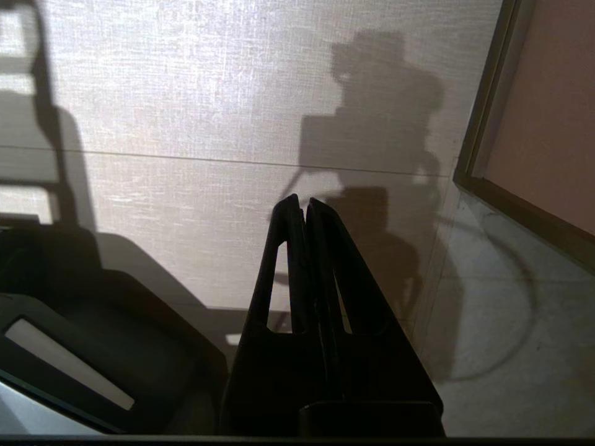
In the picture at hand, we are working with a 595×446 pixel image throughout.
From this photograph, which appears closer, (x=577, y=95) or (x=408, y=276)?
(x=577, y=95)

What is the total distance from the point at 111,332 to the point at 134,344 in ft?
0.096

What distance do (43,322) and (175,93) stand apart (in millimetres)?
257

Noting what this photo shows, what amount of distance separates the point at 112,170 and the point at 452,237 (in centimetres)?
40.9

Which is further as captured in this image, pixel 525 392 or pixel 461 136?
pixel 525 392

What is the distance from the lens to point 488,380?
1.931 feet

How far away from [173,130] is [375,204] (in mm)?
245

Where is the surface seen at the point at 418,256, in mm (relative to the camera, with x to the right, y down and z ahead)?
(147, 41, 502)

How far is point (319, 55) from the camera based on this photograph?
1.358 ft

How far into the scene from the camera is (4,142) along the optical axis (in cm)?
43.1

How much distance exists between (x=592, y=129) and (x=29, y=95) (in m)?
0.519

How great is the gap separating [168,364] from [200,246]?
0.461 ft

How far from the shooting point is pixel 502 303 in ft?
1.764

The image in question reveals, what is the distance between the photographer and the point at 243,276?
0.507m

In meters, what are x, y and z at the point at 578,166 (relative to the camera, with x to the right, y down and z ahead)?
(0.208, -0.042, 0.308)

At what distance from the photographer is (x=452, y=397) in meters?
0.597

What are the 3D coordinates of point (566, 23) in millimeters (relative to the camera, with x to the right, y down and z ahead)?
(214, -160, 331)

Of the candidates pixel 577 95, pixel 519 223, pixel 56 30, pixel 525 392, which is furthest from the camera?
pixel 525 392

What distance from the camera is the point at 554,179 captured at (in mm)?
330

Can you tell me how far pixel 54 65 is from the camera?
404 millimetres

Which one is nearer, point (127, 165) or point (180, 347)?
point (127, 165)

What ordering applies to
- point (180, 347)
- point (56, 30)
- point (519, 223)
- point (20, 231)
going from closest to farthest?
point (519, 223), point (56, 30), point (20, 231), point (180, 347)

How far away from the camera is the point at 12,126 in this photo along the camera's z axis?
0.425m
